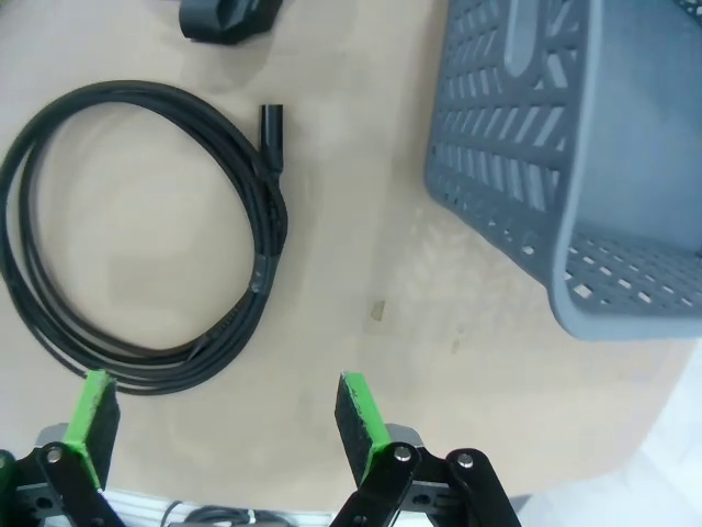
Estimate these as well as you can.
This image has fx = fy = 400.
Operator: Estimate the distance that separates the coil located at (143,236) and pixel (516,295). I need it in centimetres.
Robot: 21.7 cm
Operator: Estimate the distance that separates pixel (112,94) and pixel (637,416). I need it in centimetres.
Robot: 47.3 cm
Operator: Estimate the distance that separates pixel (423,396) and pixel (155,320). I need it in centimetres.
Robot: 17.4 cm
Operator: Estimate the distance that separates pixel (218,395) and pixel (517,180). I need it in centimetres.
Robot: 21.1 cm
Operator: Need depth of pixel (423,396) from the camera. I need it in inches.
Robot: 9.7 in
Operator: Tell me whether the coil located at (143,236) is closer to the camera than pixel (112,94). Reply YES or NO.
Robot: NO
